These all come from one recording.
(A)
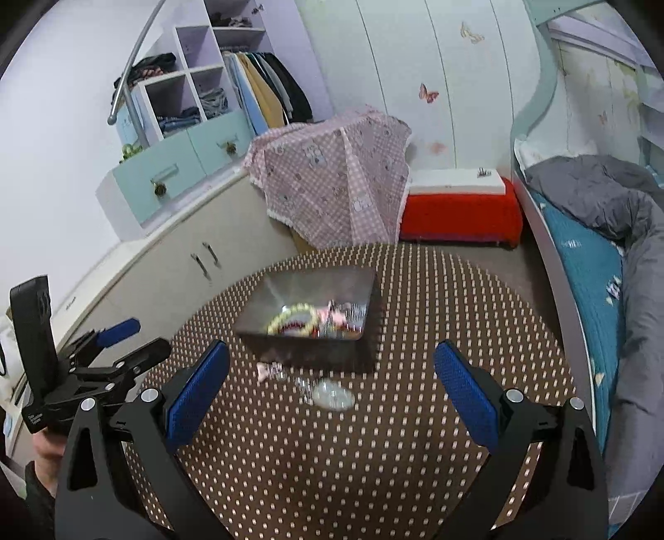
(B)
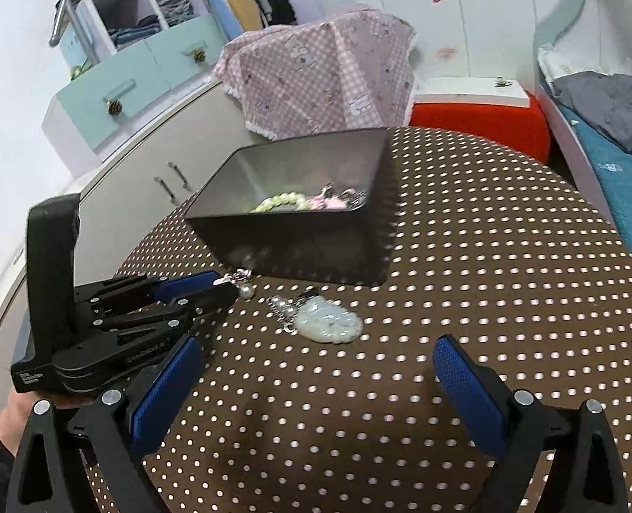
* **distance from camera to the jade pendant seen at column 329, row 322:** 17.4 centimeters
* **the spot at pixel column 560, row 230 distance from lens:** 16.0 centimeters
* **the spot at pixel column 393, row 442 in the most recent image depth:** 12.2 centimeters
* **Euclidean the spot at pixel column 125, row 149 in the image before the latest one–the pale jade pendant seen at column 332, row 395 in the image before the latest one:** 122.3 centimeters
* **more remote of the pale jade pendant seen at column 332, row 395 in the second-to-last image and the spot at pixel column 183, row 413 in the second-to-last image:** the pale jade pendant seen at column 332, row 395 in the second-to-last image
